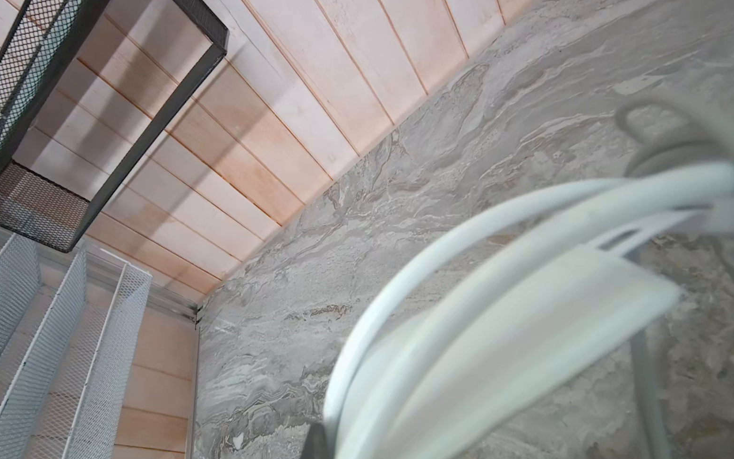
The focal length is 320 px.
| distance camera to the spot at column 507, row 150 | 15.6 inches |
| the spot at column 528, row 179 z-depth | 14.3 inches |
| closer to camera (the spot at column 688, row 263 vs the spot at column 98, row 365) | the spot at column 688, row 263 |
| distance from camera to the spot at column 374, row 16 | 19.2 inches |
